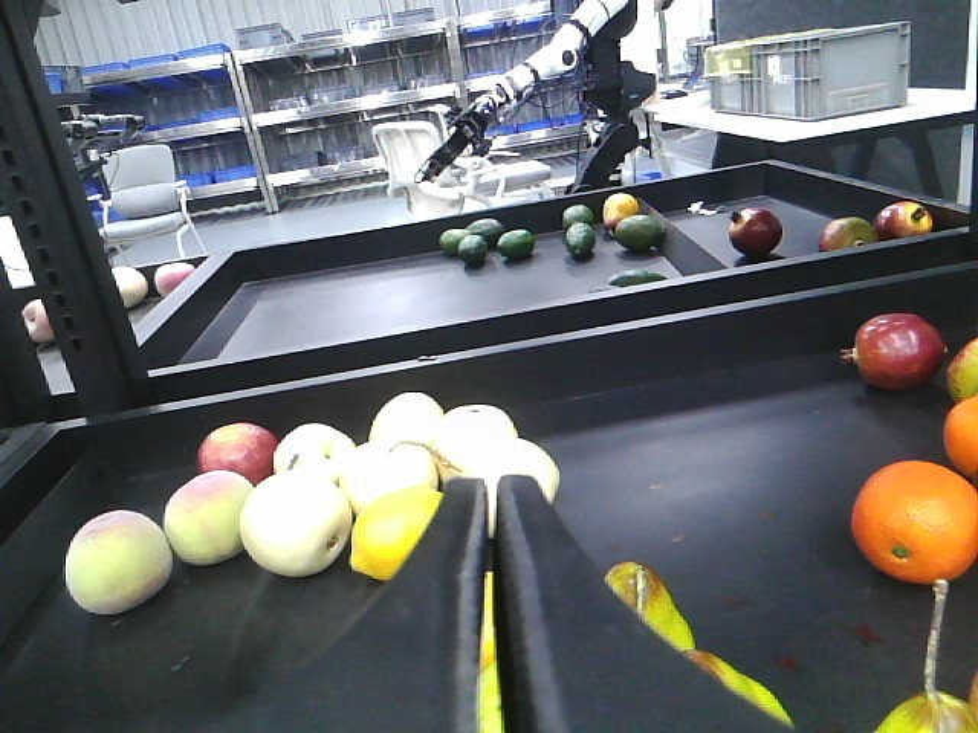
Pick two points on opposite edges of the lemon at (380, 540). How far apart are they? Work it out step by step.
Physical span: about 7.3 cm
Opposite edges: (363, 573), (411, 487)
Span in the image = sqrt((411 - 363)^2 + (573 - 487)^2) = 98 px
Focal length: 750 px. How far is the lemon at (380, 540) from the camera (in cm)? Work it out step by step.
Distance = focal length * physical span / span in the image = 750 * 7.3 / 98 = 55.9 cm
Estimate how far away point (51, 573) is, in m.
0.689
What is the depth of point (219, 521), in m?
0.642
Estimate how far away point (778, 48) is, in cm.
221.3
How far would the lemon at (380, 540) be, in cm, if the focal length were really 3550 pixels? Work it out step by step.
Distance = focal length * physical span / span in the image = 3550 * 7.3 / 98 = 264.4 cm
